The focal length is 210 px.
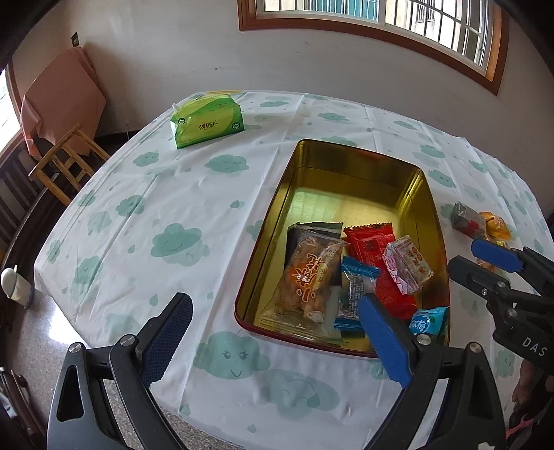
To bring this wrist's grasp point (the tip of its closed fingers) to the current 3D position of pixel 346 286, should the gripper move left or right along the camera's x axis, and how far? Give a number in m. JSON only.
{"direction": "right", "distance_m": 0.060}

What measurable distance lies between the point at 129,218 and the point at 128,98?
1.866 meters

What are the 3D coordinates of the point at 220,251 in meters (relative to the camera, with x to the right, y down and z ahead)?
(-0.060, 0.017, 0.225)

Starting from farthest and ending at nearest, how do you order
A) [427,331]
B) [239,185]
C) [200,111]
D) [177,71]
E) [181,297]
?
[177,71] > [200,111] > [239,185] > [427,331] > [181,297]

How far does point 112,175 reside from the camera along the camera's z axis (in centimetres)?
32.8

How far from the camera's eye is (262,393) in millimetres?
144

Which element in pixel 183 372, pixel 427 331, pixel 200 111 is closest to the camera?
pixel 427 331

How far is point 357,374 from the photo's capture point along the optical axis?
149mm

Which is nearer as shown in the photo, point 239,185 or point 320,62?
point 239,185

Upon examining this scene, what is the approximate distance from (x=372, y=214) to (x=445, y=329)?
16.6cm

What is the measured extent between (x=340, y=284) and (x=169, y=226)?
209mm

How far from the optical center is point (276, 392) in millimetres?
144

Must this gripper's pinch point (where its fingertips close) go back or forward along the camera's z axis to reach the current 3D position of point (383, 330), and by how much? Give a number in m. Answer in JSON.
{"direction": "back", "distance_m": 0.051}

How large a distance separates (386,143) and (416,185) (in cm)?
16.0

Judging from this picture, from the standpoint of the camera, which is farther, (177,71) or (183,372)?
(177,71)

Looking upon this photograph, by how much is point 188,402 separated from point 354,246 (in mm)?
222

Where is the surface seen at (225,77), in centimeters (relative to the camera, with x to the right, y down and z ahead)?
(-31.2, -98.5, 104.2)

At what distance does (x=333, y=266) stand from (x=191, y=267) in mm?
145

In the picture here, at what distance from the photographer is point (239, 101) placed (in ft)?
1.578

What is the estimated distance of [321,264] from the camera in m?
0.170

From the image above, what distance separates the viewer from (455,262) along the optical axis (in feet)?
0.366

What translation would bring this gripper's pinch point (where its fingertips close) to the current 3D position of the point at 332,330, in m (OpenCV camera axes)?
(0.045, 0.040, 0.022)

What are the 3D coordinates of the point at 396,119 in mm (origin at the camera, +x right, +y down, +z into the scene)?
(316, -302, 433)

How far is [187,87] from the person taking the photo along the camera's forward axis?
1130 mm

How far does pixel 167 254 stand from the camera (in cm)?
22.4

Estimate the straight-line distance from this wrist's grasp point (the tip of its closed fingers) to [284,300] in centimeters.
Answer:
3.2

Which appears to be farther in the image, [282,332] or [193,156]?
[193,156]
